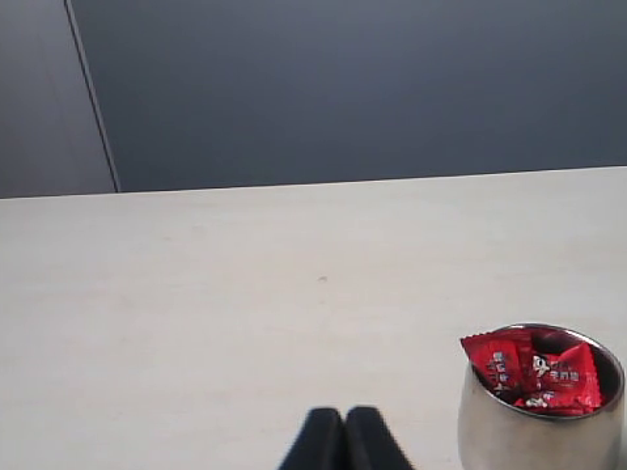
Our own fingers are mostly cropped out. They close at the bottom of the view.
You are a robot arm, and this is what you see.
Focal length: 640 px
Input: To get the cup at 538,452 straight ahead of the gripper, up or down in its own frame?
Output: down
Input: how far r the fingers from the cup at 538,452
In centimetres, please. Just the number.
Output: 20.4
